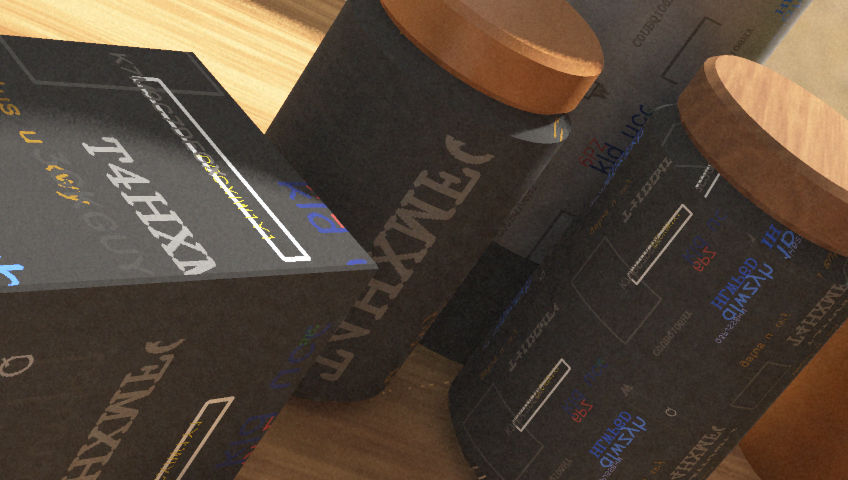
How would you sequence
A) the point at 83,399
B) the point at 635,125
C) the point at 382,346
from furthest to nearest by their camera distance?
the point at 635,125
the point at 382,346
the point at 83,399

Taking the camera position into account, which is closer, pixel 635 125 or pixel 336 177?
pixel 336 177

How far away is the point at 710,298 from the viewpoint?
0.374 meters

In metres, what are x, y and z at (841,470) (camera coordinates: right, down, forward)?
(0.129, 0.071, 0.492)

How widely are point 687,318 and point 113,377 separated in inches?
5.78

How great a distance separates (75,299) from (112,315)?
0.012 metres

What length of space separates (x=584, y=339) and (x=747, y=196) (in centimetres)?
5.4

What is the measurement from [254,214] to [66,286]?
6.0cm

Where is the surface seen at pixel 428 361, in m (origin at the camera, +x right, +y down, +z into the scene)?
(0.001, 0.035, 0.453)

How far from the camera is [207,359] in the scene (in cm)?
31.1

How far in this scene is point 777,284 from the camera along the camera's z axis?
1.216ft

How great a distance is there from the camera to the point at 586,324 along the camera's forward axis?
1.283 ft

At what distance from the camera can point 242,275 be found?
0.976 feet

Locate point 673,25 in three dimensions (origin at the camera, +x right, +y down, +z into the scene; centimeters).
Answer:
(6.4, -5.5, 40.9)

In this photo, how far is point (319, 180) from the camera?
372mm

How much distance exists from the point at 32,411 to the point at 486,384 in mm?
156

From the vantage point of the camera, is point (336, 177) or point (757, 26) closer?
point (336, 177)

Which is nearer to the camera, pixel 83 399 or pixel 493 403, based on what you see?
pixel 83 399

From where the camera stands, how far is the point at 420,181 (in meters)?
0.365

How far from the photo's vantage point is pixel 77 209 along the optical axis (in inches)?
11.16

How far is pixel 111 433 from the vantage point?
0.308m

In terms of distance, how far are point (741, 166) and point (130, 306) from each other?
15.5 cm

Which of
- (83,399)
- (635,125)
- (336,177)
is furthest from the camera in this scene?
(635,125)
